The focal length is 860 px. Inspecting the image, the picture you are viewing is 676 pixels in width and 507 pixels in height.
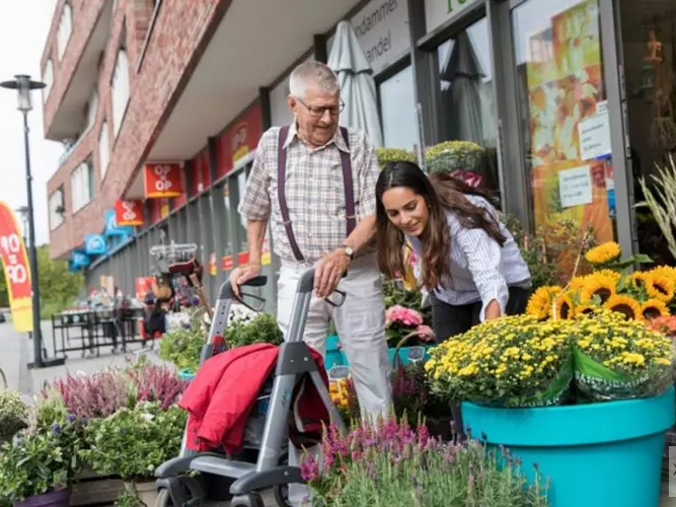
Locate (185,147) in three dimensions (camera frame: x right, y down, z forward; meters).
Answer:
(-3.07, -2.14, 17.48)

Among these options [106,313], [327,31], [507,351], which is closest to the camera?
[507,351]

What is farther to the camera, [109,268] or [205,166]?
[109,268]

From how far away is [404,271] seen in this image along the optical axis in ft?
11.8

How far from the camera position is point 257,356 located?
3278mm

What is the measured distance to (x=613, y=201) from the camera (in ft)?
18.3

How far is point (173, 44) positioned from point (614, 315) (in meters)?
8.99

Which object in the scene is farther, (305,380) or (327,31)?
(327,31)

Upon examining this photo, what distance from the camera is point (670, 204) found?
4426 millimetres

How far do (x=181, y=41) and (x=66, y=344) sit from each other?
43.0 ft

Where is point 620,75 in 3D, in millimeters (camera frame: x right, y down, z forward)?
(1749, -1101, 5313)

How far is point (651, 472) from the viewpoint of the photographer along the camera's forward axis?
2849mm

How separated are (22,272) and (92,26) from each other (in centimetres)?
1076

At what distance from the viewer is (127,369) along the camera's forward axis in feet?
17.3

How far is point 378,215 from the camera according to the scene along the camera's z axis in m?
3.52

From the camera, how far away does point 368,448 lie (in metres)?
2.97

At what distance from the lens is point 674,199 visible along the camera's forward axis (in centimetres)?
441

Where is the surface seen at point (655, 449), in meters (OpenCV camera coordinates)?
(1.05, 0.65, 2.85)

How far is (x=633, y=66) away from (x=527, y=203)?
126 centimetres

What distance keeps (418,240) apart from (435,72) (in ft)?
15.7

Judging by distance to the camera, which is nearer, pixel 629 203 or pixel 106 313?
pixel 629 203

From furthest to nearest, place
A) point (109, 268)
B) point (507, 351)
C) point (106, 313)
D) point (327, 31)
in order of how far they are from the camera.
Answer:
1. point (109, 268)
2. point (106, 313)
3. point (327, 31)
4. point (507, 351)

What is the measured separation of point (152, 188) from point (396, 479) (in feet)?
55.1
